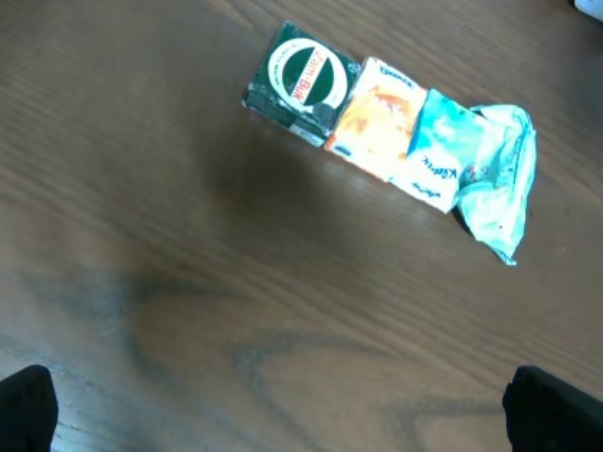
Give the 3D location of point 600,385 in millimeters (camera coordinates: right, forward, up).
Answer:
(222, 356, -119)

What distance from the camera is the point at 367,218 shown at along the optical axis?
325 millimetres

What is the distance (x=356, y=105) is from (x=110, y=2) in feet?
0.576

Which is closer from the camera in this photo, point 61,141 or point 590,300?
point 61,141

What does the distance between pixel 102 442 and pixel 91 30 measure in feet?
0.808

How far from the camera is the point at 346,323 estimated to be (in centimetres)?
30.1

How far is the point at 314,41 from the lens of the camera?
315 mm

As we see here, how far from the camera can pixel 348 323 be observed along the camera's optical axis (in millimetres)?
302

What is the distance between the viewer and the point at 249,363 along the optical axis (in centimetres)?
27.4

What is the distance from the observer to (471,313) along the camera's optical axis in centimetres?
33.5

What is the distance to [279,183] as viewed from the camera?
0.308 m

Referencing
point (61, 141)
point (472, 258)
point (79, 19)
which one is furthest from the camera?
point (472, 258)

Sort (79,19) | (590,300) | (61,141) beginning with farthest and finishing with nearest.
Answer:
(590,300), (79,19), (61,141)

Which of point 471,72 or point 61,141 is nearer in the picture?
point 61,141

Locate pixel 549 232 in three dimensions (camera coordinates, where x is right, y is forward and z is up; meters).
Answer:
(0.194, 0.377, -0.005)

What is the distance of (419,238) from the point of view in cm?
33.5

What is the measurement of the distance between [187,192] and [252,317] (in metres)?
0.086

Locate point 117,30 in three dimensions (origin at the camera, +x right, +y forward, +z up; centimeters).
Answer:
(-12.0, 29.7, 12.6)

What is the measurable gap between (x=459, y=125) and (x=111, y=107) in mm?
230

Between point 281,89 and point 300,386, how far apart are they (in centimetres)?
18.5

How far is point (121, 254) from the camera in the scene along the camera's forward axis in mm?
264

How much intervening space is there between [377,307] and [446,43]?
23.0 centimetres

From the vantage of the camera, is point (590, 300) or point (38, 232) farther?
point (590, 300)
